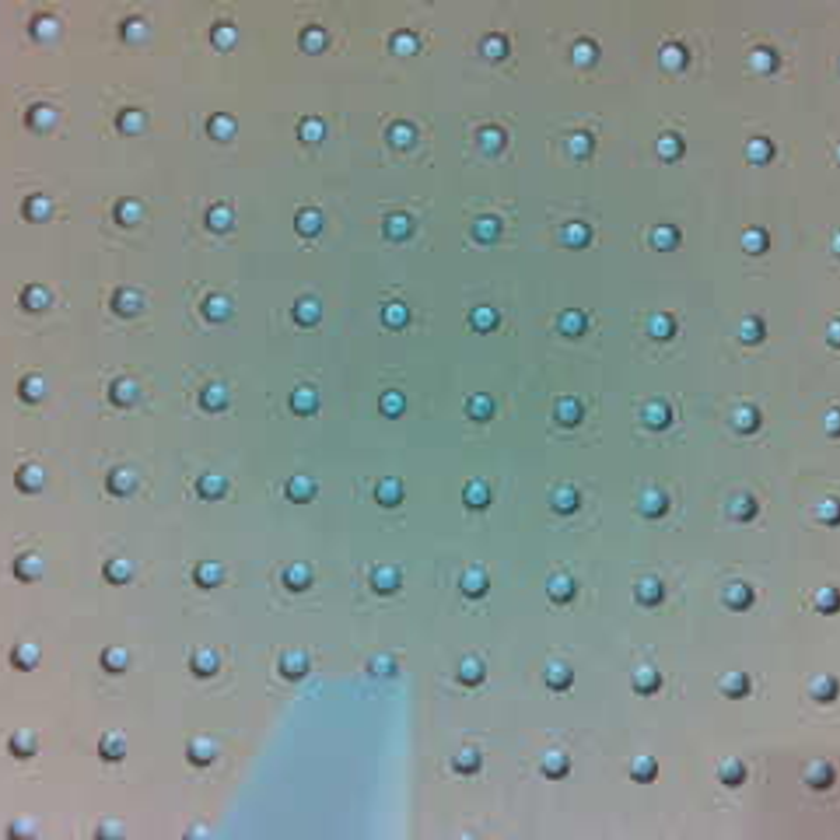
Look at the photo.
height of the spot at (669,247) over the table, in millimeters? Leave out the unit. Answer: 0
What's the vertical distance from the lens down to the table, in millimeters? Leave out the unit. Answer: 307
